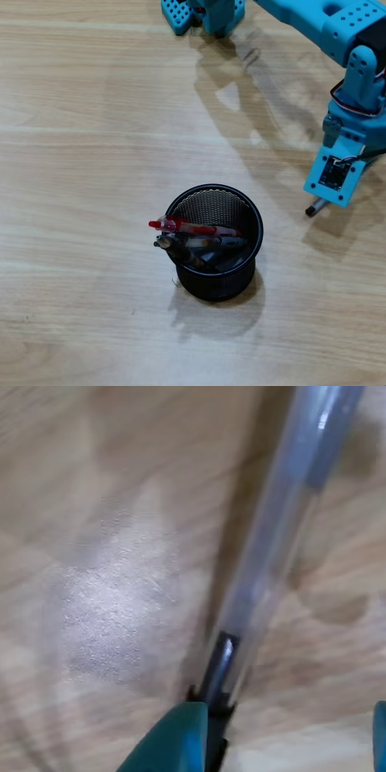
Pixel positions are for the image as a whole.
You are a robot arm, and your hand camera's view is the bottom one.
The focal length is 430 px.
[INFO] distance from camera to point (374, 386): 5.1 inches
[INFO] depth of point (339, 462): 5.6 inches
[INFO] range point (172, 563) to point (264, 454): 2.1 inches
[INFO] Euclidean point (86, 692)–point (204, 583): 3.5 inches
[INFO] spatial distance point (341, 574) to point (374, 386): 2.4 inches
[INFO] estimated depth of point (172, 563): 6.7 inches
